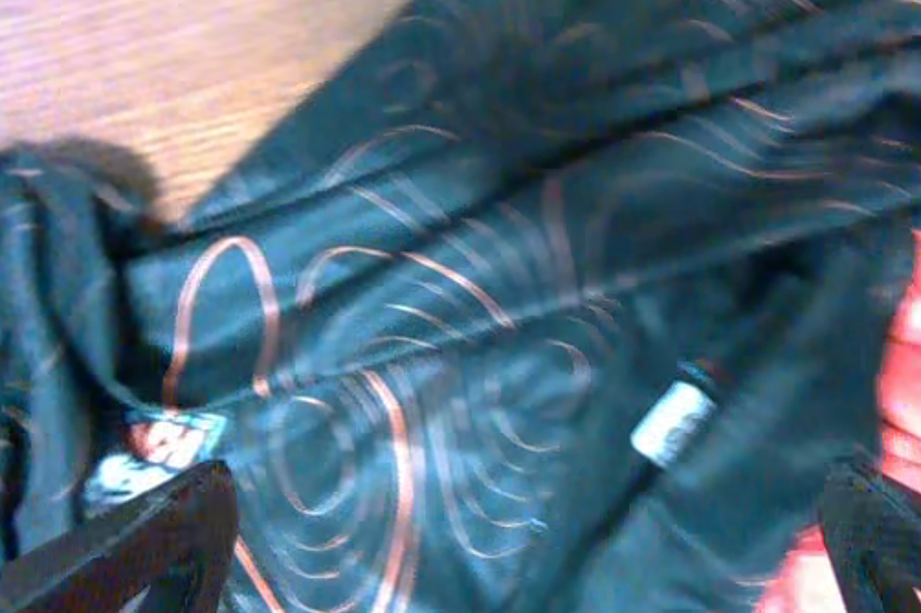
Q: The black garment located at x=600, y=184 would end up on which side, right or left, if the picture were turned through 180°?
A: left
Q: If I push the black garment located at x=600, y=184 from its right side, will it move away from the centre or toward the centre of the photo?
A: toward the centre
